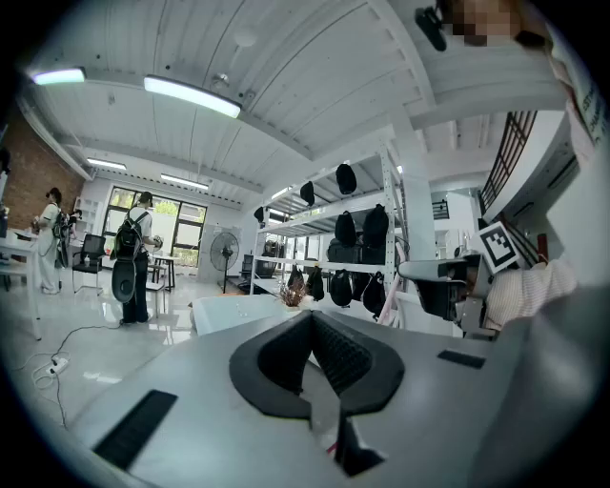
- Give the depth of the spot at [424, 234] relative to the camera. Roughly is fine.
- Maybe 1.0 m.
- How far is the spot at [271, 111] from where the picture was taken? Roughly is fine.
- Estimated at 1.5 m.
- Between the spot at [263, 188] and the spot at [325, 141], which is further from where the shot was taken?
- The more distant is the spot at [263, 188].
